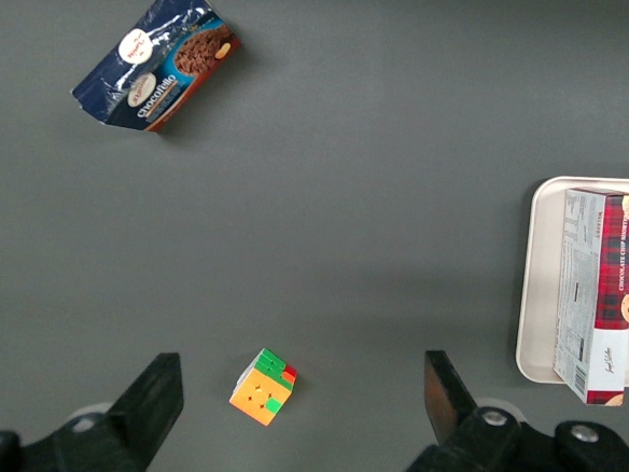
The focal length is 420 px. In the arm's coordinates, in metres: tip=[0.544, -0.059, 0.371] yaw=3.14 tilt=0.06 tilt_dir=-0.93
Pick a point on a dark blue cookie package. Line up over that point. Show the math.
Dark blue cookie package: at (153, 68)
Spot straight below the gripper: (330, 226)
Gap right in the image ≈ -0.164 m
Gap up in the image ≈ 0.172 m
Image right, in the arm's axes = (cos(yaw), sin(yaw)) = (cos(3.14), sin(3.14)) = (-1.000, 0.002)
Image up, in the arm's axes = (-sin(yaw), cos(yaw)) = (-0.002, -1.000)
Move = gap right × image right + gap up × image up = -0.164 × (-1.000, 0.002) + 0.172 × (-0.002, -1.000) = (0.164, -0.172) m
Target = tip + move = (0.544, -0.059) + (0.164, -0.172) = (0.708, -0.231) m
Distance to move = √(0.164² + (-0.172)²) = 0.238 m
Already lined up (within 0.02 m)? 0.238 ≥ 0.02, so no
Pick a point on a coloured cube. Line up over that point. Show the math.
Coloured cube: at (263, 387)
Spot straight below the gripper: (330, 226)
Gap right in the image ≈ -0.081 m
Gap up in the image ≈ -0.187 m
Image right, in the arm's axes = (cos(yaw), sin(yaw)) = (cos(3.14), sin(3.14)) = (-1.000, 0.002)
Image up, in the arm's axes = (-sin(yaw), cos(yaw)) = (-0.002, -1.000)
Move = gap right × image right + gap up × image up = -0.081 × (-1.000, 0.002) + (-0.187) × (-0.002, -1.000) = (0.081, 0.187) m
Target = tip + move = (0.544, -0.059) + (0.081, 0.187) = (0.625, 0.128) m
Distance to move = √(0.081² + 0.187²) = 0.204 m
Already lined up (within 0.02 m)? 0.204 ≥ 0.02, so no
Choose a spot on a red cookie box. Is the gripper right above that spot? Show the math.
Red cookie box: at (598, 294)
Spot straight below the gripper: (330, 226)
Gap right in the image ≈ 0.290 m
Gap up in the image ≈ -0.067 m
Image right, in the arm's axes = (cos(yaw), sin(yaw)) = (cos(3.14), sin(3.14)) = (-1.000, 0.002)
Image up, in the arm's axes = (-sin(yaw), cos(yaw)) = (-0.002, -1.000)
Move = gap right × image right + gap up × image up = 0.290 × (-1.000, 0.002) + (-0.067) × (-0.002, -1.000) = (-0.290, 0.068) m
Target = tip + move = (0.544, -0.059) + (-0.290, 0.068) = (0.254, 0.009) m
Distance to move = √((-0.290)² + 0.068²) = 0.298 m
Lined up (within 0.02 m)? 0.298 ≥ 0.02, so no
